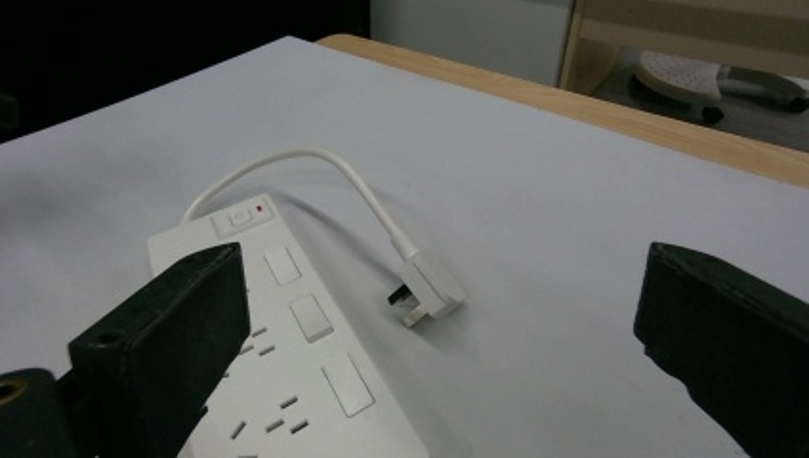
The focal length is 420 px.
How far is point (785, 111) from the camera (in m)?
1.52
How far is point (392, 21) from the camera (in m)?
1.60
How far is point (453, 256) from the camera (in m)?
0.28
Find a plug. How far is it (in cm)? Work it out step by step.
Position in the image: (430, 291)
Edge pixels: (403, 266), (441, 316)
Apparent size = √((441 − 403)² + (316 − 266)²) = 63 px
Physical size ≈ 3.3 cm
Depth = focal length × physical size / apparent size = 420 × 3.3 / 63 = 22.0 cm
